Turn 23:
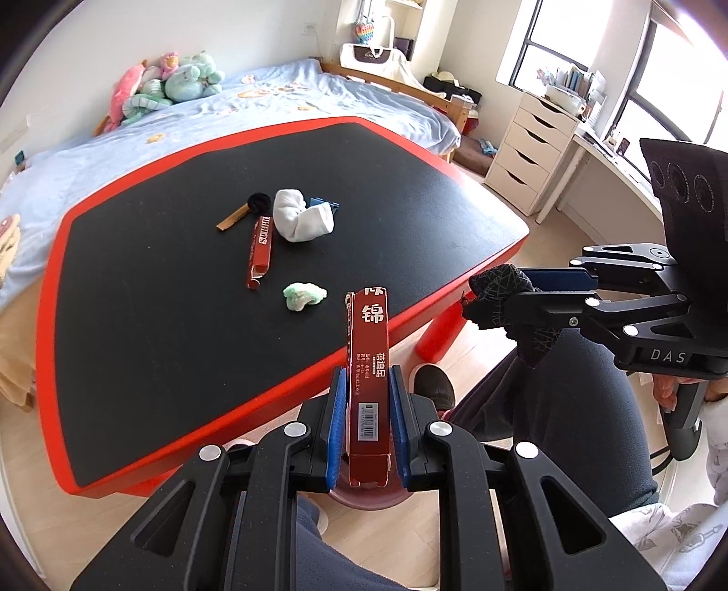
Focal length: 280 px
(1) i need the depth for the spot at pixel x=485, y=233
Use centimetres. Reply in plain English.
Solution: About 35.8 centimeters from the camera.
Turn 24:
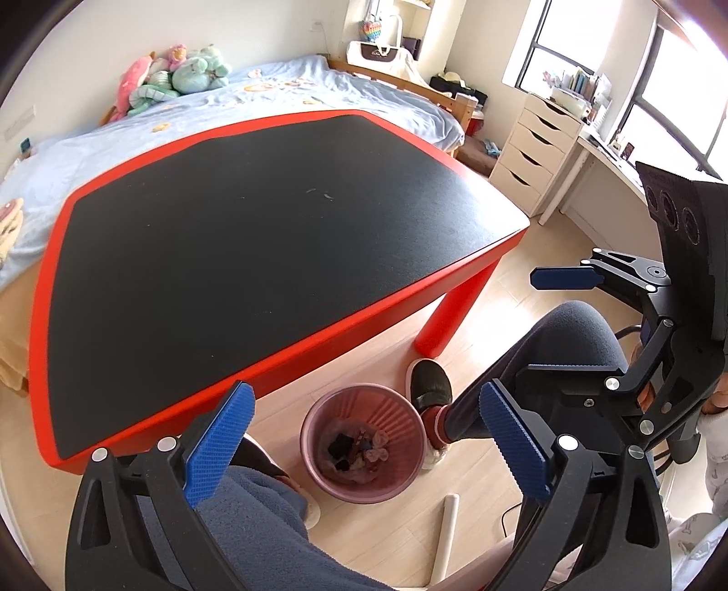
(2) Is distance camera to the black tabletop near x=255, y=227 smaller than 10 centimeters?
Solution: nope
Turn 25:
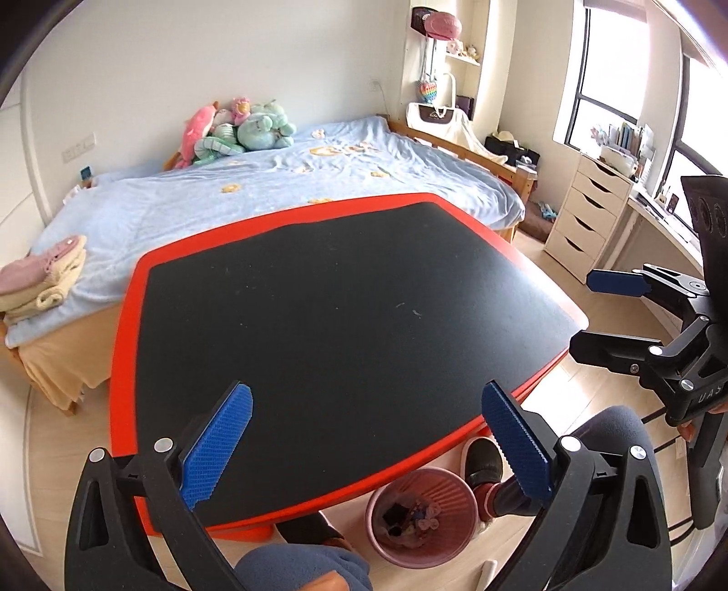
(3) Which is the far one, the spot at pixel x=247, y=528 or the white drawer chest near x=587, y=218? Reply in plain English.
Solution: The white drawer chest near x=587, y=218, I'd say.
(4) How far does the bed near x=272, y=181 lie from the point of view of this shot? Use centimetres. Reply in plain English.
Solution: Roughly 83.2 centimeters.
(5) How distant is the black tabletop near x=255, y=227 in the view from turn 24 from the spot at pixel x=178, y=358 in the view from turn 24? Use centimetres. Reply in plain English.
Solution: Close to 15.6 centimeters.
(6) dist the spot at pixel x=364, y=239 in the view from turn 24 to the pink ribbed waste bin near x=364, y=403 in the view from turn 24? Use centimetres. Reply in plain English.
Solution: Approximately 34.4 centimeters.
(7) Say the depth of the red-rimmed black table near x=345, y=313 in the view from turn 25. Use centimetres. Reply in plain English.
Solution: 36.0 centimeters or so.
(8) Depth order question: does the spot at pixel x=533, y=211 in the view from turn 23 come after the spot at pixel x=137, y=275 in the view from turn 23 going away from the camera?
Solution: yep
